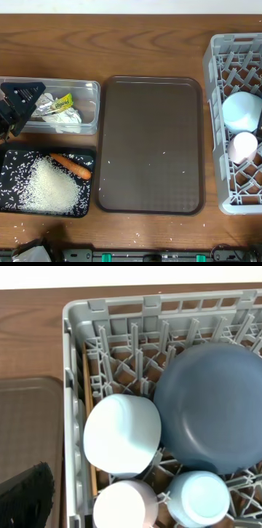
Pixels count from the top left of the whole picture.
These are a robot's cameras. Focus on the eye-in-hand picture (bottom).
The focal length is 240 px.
Question: Looking at this photo, what's the depth of the blue plate seen at x=220, y=408?
Answer: 29.7 cm

Question: For this image, determine the depth of the point at x=85, y=291.
Answer: 55.6 cm

Question: If I'm looking through this camera, how far away is the point at x=40, y=371?
Answer: 46.5 cm

